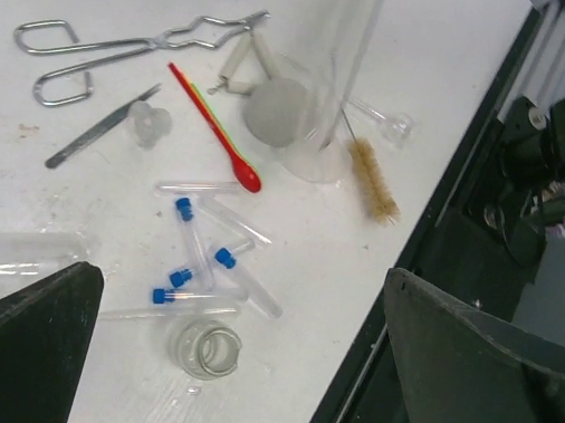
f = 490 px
Moving forward 3 centimeters along where it's aimed, does the hand stay short of the small vial seen at (x=208, y=344)? Return a boolean. -> True
sideways move needed to align with the small vial seen at (x=208, y=344), in centimetres? Tell me briefly. -> Around 3.0 centimeters to the left.
